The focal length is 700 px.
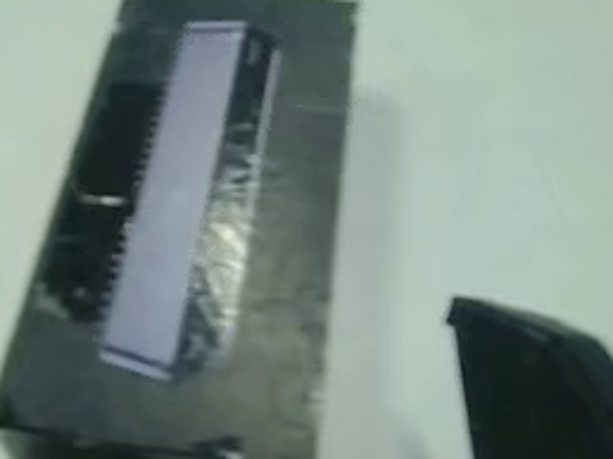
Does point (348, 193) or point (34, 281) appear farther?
point (348, 193)

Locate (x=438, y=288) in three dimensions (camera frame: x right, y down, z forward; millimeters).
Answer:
(28, 13, 157)

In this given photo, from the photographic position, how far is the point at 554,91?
0.197m

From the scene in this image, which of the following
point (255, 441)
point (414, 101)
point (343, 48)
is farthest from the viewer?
point (414, 101)

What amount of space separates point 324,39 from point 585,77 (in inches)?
3.03

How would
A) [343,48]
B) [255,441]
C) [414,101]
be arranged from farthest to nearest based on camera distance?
[414,101], [343,48], [255,441]

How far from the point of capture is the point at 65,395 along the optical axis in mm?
100

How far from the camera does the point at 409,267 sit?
16.0 centimetres

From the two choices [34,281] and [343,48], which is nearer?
[34,281]

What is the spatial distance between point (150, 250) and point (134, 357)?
2.1cm

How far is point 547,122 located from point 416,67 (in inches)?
1.37

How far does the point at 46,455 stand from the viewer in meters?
0.101

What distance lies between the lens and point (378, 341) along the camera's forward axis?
147mm

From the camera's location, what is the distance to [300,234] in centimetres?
12.7

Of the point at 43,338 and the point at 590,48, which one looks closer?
the point at 43,338

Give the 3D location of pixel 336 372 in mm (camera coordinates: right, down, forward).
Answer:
(6, 29, 142)

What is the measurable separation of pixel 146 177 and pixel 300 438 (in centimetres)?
5.8

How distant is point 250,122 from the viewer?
0.143 metres

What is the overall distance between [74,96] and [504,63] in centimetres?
11.0

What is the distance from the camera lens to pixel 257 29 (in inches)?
6.29

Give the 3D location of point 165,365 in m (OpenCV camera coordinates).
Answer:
(-0.022, 0.021, 0.106)

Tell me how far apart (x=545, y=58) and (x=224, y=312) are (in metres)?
0.128

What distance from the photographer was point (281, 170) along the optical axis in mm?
136
